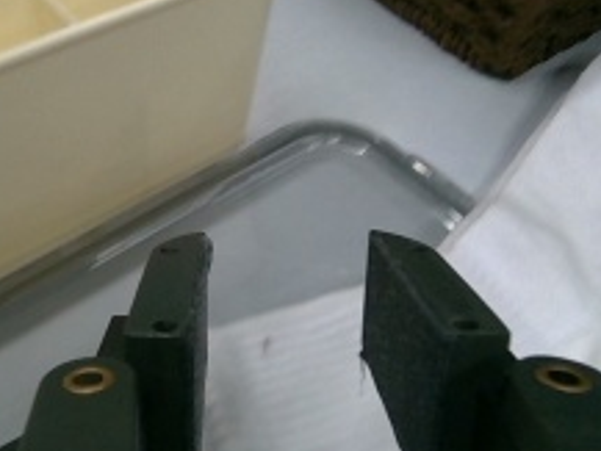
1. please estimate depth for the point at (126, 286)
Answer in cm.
~18.0 cm
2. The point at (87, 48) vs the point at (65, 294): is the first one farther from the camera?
No
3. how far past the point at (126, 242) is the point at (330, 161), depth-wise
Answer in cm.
~3.6 cm
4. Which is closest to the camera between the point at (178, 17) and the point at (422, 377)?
The point at (422, 377)
